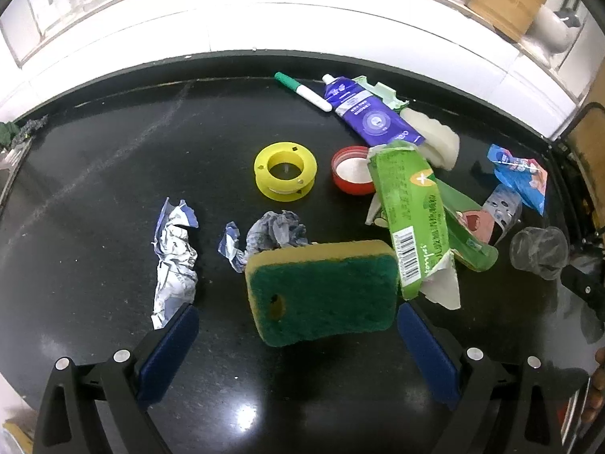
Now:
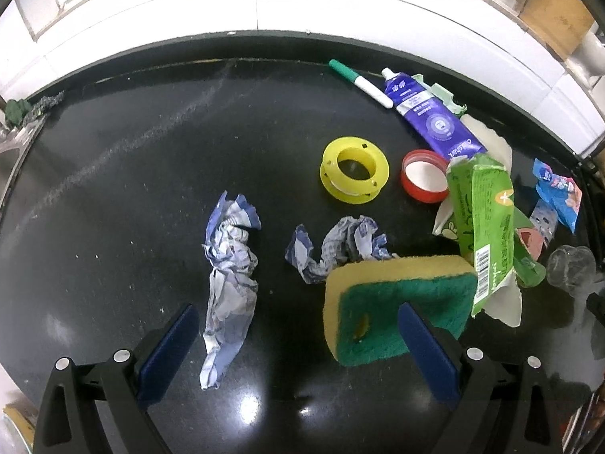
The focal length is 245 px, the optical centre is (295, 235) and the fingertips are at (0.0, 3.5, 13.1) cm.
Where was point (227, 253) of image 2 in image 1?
[172, 249]
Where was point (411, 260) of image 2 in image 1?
[325, 245]
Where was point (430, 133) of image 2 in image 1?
[366, 130]
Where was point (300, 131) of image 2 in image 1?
[242, 141]
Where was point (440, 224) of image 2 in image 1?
[372, 214]
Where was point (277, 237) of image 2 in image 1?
[216, 235]
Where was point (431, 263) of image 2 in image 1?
[345, 247]
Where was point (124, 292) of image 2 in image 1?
[97, 288]
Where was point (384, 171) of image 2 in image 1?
[312, 170]
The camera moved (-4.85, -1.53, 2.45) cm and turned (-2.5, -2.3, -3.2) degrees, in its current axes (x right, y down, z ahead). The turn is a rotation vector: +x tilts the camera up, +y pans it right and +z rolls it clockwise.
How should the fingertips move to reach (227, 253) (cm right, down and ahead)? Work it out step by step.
Match in image 1: (172, 249)
Lens distortion: too large to triangulate
Depth by eye ≈ 16.9 cm
Right of the camera = (x - centre x) * depth / focal length = (227 - 295) * 16.9 / 245 = -4.7 cm
Down from the camera = (y - centre y) * depth / focal length = (253 - 235) * 16.9 / 245 = 1.2 cm
Offset = (right, down, depth) - fingertips = (-4.7, 1.2, 16.9) - (0.0, 3.5, 13.1) = (-4.7, -2.3, 3.8) cm
Would the fingertips close on that exact spot? no
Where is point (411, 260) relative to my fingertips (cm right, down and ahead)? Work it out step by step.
Match in image 1: (325, 245)
Lens distortion: too large to triangulate
Depth by eye ≈ 14.9 cm
Right of the camera ≈ 7.7 cm
Down from the camera ≈ 1.6 cm
Offset = (right, down, depth) - fingertips = (7.7, 1.6, 14.9) - (0.0, 3.5, 13.1) = (7.7, -1.9, 1.8) cm
Would the fingertips close on that exact spot? no
